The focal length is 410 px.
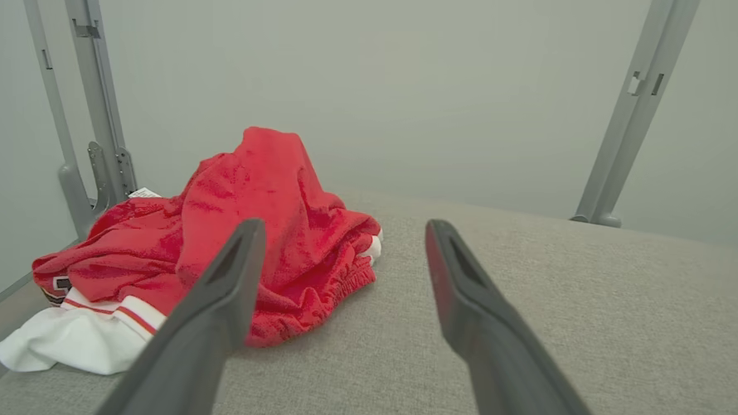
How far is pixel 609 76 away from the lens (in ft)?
2.234

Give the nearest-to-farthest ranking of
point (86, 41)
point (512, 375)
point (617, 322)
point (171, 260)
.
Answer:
point (512, 375) → point (171, 260) → point (617, 322) → point (86, 41)

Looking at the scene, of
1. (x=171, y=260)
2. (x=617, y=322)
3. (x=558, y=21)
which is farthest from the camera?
(x=558, y=21)

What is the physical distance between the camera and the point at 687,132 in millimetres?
712

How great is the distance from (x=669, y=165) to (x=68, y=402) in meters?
0.893

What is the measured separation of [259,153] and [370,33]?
0.461m

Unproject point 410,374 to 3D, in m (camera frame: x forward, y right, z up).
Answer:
(0.269, 0.027, -0.110)

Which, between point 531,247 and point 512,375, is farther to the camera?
point 531,247

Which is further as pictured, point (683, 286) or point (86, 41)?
point (86, 41)

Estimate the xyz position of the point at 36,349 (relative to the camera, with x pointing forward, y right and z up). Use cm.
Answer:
(24.5, -22.0, -9.5)

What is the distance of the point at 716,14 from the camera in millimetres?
631

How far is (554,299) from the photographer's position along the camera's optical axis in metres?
0.347

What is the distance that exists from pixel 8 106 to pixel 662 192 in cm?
114.2

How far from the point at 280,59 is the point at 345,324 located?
0.585 m

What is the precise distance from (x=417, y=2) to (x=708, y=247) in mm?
520

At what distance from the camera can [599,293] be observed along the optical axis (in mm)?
359

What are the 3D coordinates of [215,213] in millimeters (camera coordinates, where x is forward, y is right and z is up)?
(279, -108, -4)

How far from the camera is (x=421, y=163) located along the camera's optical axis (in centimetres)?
79.2

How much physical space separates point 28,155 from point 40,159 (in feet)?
0.080

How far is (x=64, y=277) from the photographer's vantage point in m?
0.318

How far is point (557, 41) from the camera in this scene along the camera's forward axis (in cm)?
66.8

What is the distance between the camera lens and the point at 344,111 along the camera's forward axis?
76.6 centimetres

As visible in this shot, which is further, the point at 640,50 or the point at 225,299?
the point at 640,50
